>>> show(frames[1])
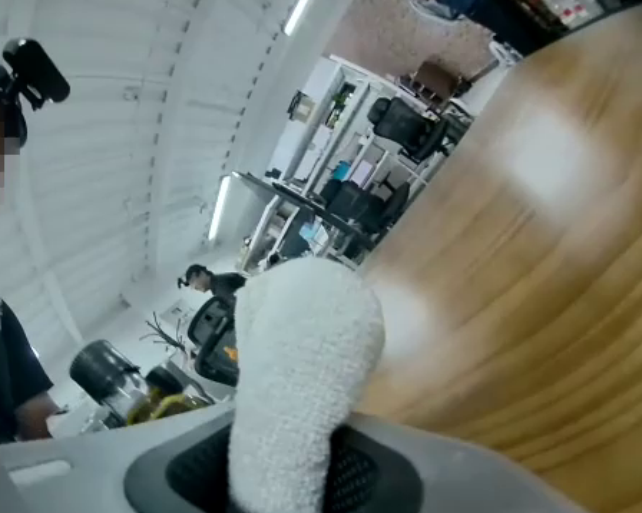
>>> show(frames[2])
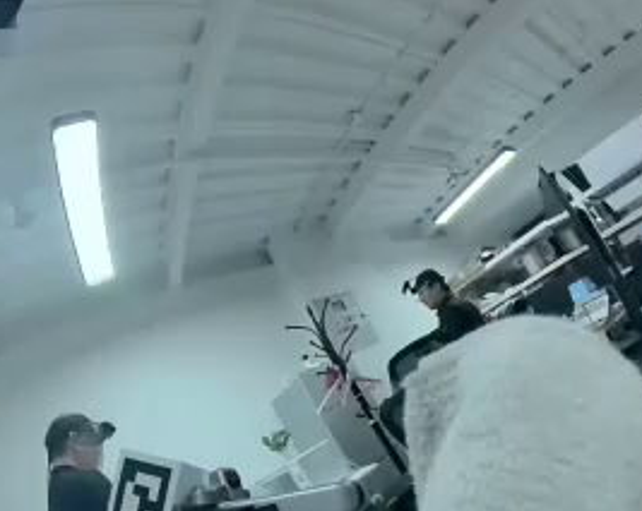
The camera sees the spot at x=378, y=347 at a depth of 3.33 m.
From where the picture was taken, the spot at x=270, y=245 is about 3.76 m away.
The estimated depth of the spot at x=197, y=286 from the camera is 3.42 m.
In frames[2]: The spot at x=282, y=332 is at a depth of 3.31 m.
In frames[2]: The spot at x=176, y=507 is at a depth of 0.23 m.
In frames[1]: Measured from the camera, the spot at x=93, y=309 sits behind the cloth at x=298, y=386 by 1.81 m.
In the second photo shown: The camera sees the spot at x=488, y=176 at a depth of 3.28 m.
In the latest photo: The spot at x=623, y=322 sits 2.04 m from the camera.
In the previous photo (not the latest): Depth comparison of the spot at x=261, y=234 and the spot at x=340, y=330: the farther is the spot at x=261, y=234.
